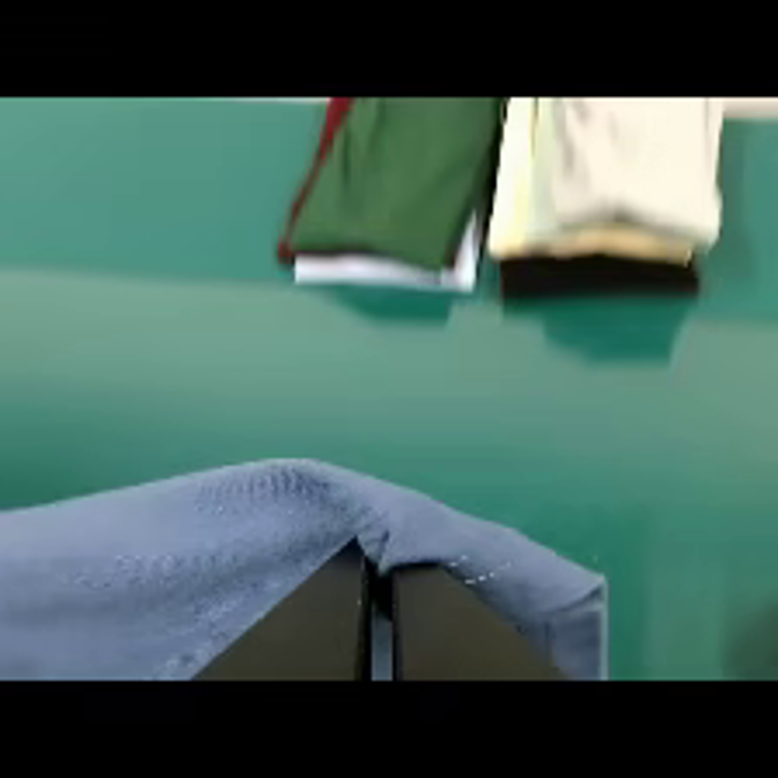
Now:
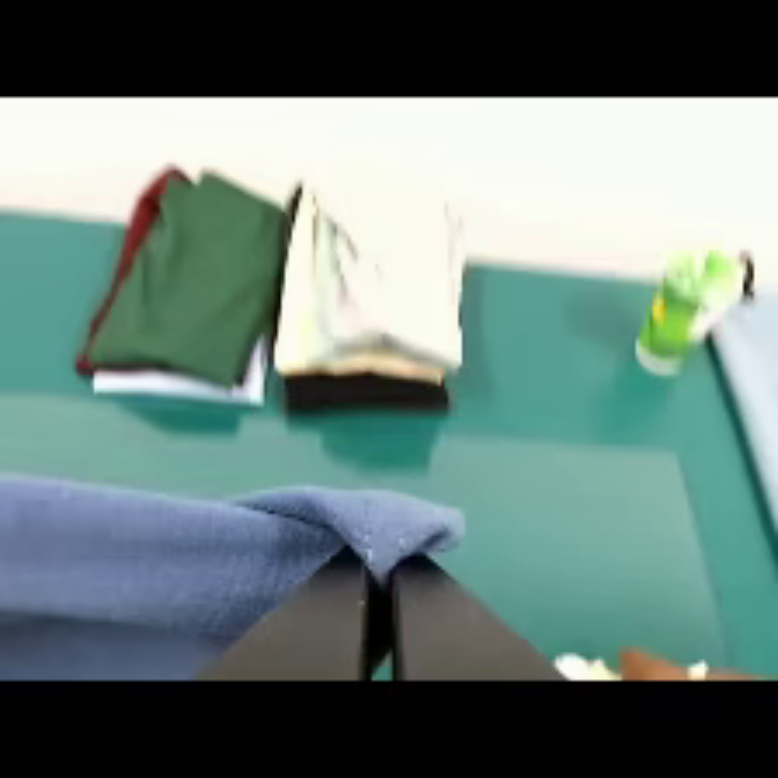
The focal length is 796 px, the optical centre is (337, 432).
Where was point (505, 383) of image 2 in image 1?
[775, 261]
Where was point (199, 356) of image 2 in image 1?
[404, 239]
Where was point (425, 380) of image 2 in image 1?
[669, 261]
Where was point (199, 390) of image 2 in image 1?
[404, 277]
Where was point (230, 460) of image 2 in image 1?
[436, 355]
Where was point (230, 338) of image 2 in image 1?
[439, 218]
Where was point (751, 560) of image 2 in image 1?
out of view
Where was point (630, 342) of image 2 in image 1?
out of view
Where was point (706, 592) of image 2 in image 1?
out of view
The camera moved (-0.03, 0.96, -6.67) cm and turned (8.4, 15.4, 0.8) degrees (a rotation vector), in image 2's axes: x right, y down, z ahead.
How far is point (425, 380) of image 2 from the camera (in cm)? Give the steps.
Match in image 1: (669, 261)
Lens distortion: small
Without the rotation = (669, 261) rotated by (-8.4, -15.4, -0.8) degrees = (433, 386)
Shift in x = 433 - 425 = 8 px, too small to triangulate
Depth ≈ 86.7 cm
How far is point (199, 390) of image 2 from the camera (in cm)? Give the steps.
Match in image 1: (404, 277)
Lens distortion: small
Without the rotation = (404, 277) rotated by (-8.4, -15.4, -0.8) degrees = (187, 396)
Shift in x = 187 - 199 = -12 px
Pixels from centre = 187 - 337 = -150 px
Depth = (focal length × move right - pixels from centre × move ahead) / shift = (796 × (-0.03) - (-150) × (-6.67)) / (-12) = (-23.88 - 1000.5) / (-12) = -1024.38 / (-12) = 85.4 cm
